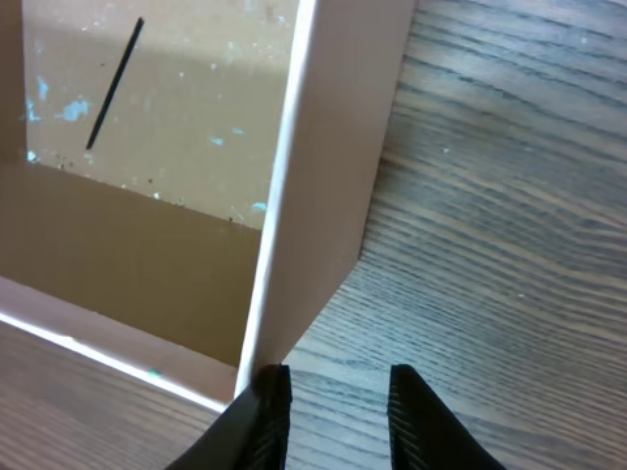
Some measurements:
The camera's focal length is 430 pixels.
Estimate the camera's range to the spot at pixel (611, 105). In metres, please. Format: JSON
Answer: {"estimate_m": 0.137}
What's the spatial distance between the spot at pixel (0, 200) and the spot at pixel (547, 139)? In metres, please. Format: JSON
Answer: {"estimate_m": 0.207}
camera-to-spot at pixel (358, 196) minus camera-to-spot at pixel (90, 330)? In metres, please. Format: JSON
Answer: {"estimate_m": 0.040}
What distance is there between the spot at pixel (139, 153) and the spot at pixel (611, 105)? In metres, please. Format: JSON
Answer: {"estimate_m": 0.194}
Is the spot at pixel (547, 139) farther from the camera than the spot at pixel (139, 153)? Format: JSON
Answer: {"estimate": false}
distance camera the spot at pixel (540, 158)
In metres, please. Format: JSON
Answer: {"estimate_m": 0.148}
Tell me how far into the scene the spot at pixel (0, 200) sits, measured from the camera. In metres, please. Format: JSON
Answer: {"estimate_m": 0.169}
